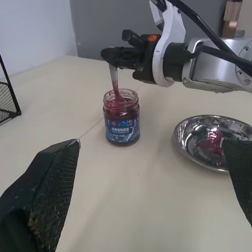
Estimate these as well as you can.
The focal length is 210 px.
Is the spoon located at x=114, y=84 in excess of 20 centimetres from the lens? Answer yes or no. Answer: yes
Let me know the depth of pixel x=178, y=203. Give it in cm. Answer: Pixel x=178, y=203 sits about 24.1 centimetres away.
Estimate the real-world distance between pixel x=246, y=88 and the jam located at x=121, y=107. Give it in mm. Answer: Estimated: 161 millimetres.
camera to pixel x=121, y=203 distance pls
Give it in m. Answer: Roughly 0.246 metres from the viewpoint.
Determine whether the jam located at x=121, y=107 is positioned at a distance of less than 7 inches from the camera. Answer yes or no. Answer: no
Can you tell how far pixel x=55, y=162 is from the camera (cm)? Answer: It's 7.3 centimetres away.
